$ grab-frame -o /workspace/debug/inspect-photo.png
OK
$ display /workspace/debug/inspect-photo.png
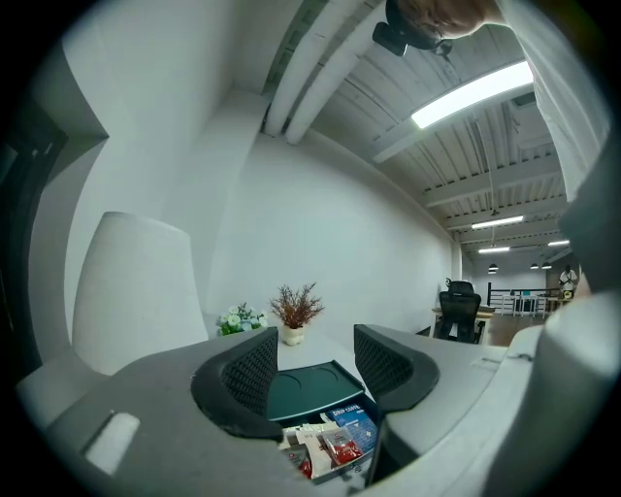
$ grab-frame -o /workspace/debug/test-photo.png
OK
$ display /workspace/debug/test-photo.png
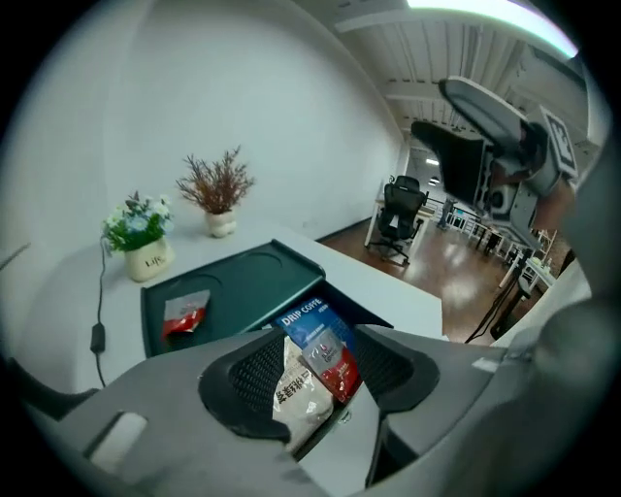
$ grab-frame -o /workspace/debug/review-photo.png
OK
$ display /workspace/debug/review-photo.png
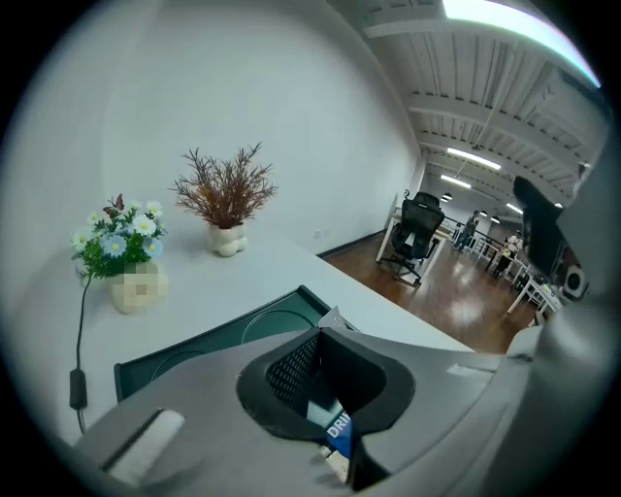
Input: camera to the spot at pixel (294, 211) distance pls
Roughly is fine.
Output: I'd say 1.3m.
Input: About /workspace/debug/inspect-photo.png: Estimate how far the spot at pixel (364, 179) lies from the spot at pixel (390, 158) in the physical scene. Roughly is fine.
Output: I get 0.7m.
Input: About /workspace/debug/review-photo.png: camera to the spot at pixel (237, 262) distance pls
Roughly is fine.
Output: 0.3m, roughly.
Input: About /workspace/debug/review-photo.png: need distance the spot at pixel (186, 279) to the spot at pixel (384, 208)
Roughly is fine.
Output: Looks like 3.1m.
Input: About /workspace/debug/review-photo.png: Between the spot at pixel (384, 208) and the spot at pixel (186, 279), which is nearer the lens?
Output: Going with the spot at pixel (186, 279).
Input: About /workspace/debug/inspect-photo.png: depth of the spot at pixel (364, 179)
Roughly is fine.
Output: Around 1.7m.
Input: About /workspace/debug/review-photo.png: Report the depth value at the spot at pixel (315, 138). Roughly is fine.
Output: I'd say 1.0m.
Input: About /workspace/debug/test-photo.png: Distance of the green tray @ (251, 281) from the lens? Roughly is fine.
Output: Approximately 0.2m.
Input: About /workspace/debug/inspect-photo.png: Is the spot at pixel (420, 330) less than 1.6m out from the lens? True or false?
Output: False
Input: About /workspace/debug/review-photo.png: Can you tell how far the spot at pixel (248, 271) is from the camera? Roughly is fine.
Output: 0.3m from the camera.
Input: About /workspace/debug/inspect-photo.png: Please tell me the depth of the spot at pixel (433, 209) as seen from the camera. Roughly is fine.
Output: I'd say 2.6m.
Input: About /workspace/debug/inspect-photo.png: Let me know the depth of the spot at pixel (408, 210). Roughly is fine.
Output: It's 2.1m away.
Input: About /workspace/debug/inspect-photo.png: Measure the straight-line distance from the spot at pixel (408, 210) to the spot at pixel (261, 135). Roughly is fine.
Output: Best guess: 2.3m.
